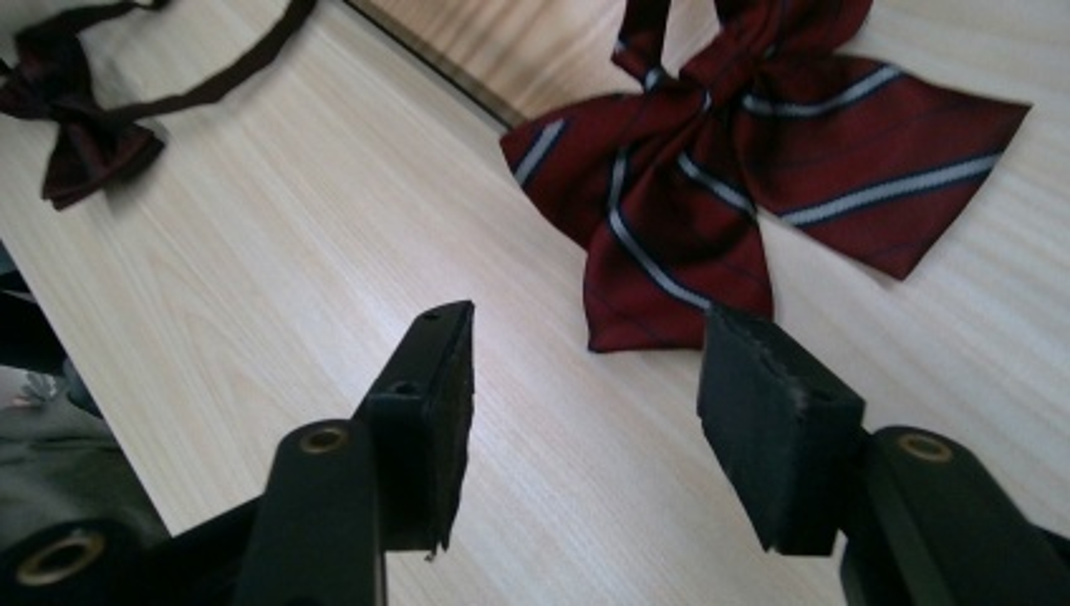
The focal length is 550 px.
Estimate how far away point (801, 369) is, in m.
0.07
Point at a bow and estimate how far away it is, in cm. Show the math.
Position in the image: (788, 130)
Edges: (544, 216), (928, 83)
Apparent span = √((928 - 544)² + (216 - 83)²) = 406 px
Real span ≈ 12.7 cm
Distance = focal length · real span / apparent span = 550 · 12.7 / 406 = 17.2 cm
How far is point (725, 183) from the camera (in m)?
0.18
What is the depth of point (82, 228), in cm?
29.4
